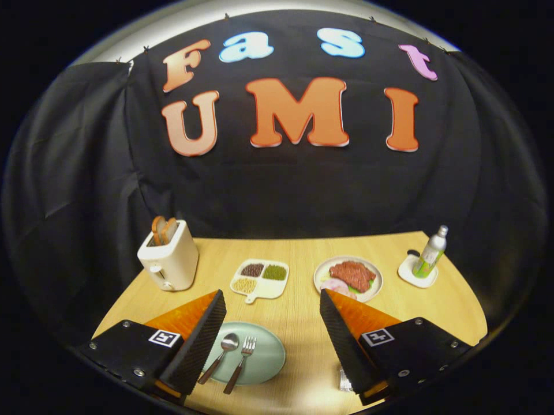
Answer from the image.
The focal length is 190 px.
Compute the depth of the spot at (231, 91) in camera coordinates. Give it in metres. about 0.577 m
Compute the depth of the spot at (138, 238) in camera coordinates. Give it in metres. about 0.837 m
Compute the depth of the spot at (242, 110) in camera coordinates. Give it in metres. about 0.614 m
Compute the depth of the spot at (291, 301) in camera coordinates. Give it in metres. about 0.438 m
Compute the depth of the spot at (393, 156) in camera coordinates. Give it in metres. about 0.608 m
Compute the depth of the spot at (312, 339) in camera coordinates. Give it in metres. about 0.312 m
